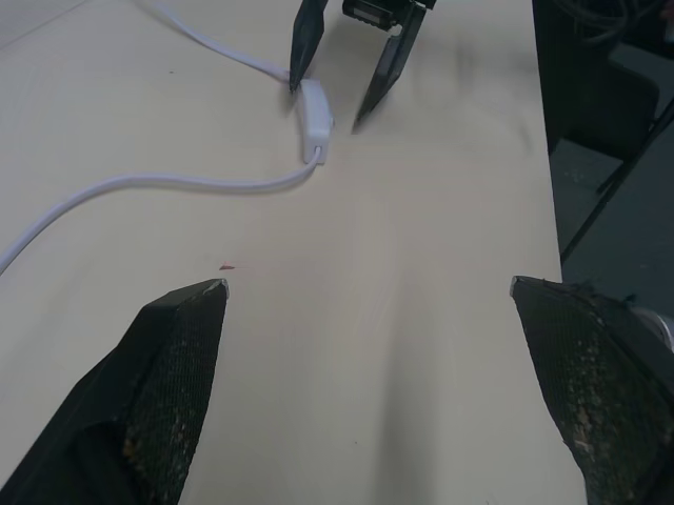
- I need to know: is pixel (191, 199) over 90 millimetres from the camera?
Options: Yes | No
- Yes
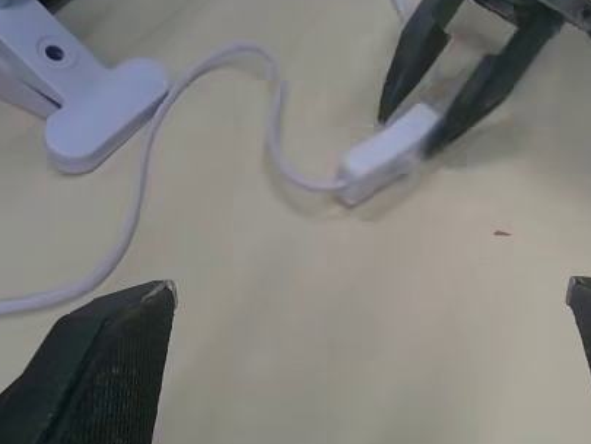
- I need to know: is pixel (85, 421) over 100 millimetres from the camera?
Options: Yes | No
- No
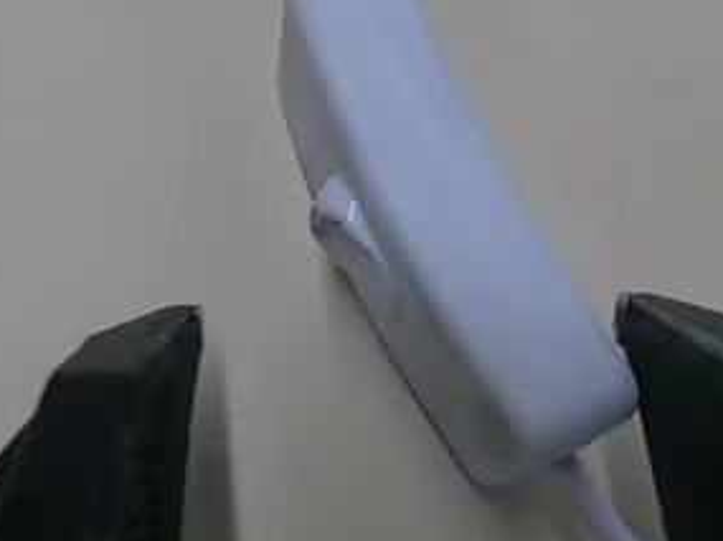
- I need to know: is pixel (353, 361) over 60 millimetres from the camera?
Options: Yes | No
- Yes
